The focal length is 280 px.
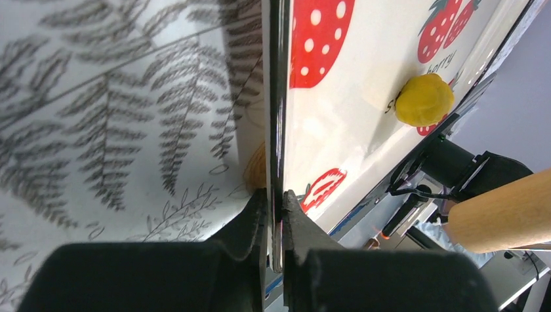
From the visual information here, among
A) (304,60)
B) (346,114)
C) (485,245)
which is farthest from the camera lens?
(485,245)

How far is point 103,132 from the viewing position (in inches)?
2.77

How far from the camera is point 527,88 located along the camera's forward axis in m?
0.569

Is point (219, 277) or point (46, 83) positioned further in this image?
point (46, 83)

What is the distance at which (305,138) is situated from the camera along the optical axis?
144mm

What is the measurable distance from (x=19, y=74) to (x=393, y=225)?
98.1 cm

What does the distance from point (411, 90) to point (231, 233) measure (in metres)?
0.174

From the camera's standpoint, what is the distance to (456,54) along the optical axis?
260 millimetres

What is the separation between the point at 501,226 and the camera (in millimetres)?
187

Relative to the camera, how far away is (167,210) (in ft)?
0.345

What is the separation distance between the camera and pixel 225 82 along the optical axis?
0.088m

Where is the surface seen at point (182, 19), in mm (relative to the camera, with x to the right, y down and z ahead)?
(-22, -33, 67)

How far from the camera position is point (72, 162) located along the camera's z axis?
6.9 centimetres

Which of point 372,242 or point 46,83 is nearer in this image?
point 46,83

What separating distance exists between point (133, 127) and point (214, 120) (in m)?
0.027

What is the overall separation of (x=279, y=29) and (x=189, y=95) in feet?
0.110

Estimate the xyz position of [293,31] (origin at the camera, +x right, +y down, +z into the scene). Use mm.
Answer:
(6, -41, 92)

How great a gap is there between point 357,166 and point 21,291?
22.1 centimetres

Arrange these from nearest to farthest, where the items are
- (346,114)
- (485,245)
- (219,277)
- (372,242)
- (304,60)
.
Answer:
1. (219,277)
2. (304,60)
3. (346,114)
4. (485,245)
5. (372,242)

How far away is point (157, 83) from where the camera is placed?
0.073 m

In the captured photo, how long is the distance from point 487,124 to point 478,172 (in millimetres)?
342

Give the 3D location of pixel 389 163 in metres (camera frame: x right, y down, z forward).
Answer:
(0.138, 0.009, 0.338)

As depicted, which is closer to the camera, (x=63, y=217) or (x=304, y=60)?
(x=63, y=217)
